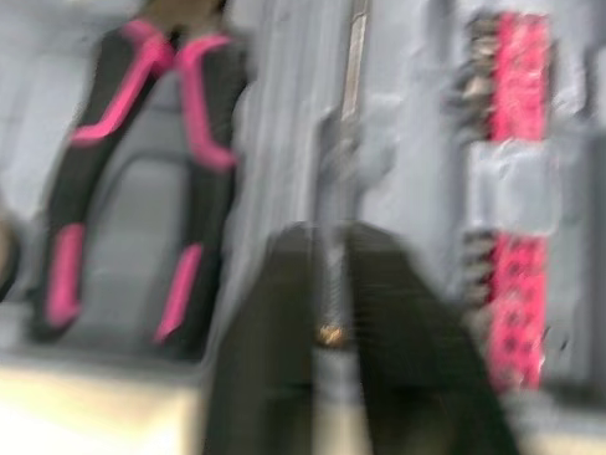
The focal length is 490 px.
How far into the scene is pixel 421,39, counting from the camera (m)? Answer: 0.168 m
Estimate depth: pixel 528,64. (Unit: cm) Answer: 16.8 cm
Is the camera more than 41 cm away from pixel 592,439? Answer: No
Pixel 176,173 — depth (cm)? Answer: 15.3 cm
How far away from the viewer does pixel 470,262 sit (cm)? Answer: 16.0 cm
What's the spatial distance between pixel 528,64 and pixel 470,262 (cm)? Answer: 7.2 cm
